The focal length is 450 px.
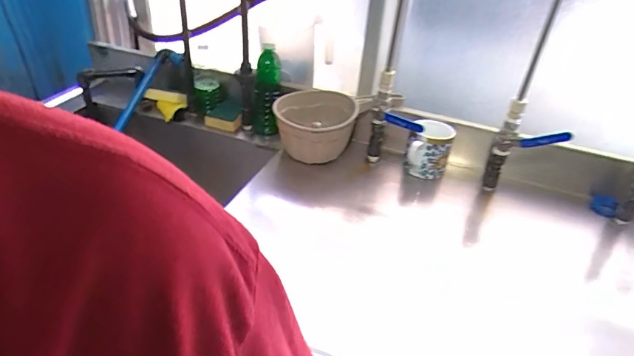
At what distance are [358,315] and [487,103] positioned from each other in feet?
1.811

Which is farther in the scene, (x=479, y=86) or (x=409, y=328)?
(x=479, y=86)

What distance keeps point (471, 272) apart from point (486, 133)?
0.284 metres

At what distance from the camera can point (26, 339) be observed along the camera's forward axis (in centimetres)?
12.8

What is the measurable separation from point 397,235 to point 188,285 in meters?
0.707

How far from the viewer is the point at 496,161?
0.871 meters

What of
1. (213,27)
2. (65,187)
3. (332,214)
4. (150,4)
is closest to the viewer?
(65,187)

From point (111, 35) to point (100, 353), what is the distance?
4.191 feet

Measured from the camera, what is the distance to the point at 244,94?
1.010 meters

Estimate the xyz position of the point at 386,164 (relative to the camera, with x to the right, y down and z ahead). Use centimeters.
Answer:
(15.1, -3.0, 96.7)

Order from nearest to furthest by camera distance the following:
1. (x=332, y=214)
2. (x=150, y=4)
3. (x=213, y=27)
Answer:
(x=332, y=214)
(x=213, y=27)
(x=150, y=4)

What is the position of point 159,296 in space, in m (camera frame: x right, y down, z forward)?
(-0.050, 0.038, 0.142)

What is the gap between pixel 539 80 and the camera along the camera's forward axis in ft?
2.829

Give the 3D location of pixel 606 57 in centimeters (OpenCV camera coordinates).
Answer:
(62.7, -26.0, 96.7)

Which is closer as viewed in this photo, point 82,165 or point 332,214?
point 82,165

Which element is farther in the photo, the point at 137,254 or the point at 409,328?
the point at 409,328

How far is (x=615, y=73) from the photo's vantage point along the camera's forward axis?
994 mm

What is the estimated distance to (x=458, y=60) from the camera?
0.986 metres

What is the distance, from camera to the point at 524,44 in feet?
2.742

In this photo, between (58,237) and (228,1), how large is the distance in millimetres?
885

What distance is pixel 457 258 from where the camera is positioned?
0.805m

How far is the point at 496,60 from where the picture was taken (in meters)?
0.912

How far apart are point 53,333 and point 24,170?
0.048 m
